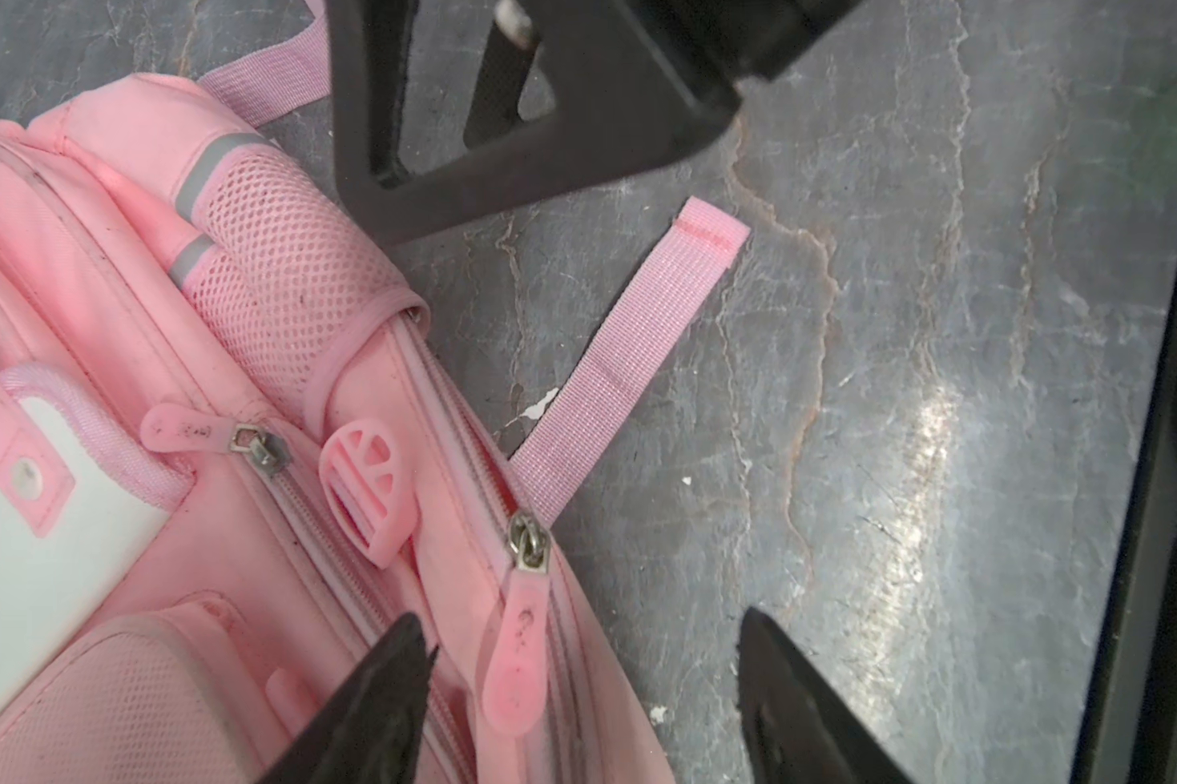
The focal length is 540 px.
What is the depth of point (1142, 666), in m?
0.158
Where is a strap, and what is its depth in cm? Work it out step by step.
Location: (690, 259)
Opposite edges: (592, 339), (651, 379)
Apparent size = sqrt((651 - 592)**2 + (379 - 339)**2) = 71 px
Actual size ~ 2.6 cm
Distance from the camera = focal length * actual size / apparent size = 540 * 2.6 / 71 = 19.8 cm
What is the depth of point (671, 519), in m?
0.187
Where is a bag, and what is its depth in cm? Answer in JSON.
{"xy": [167, 467], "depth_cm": 16.3}
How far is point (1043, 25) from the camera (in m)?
0.199
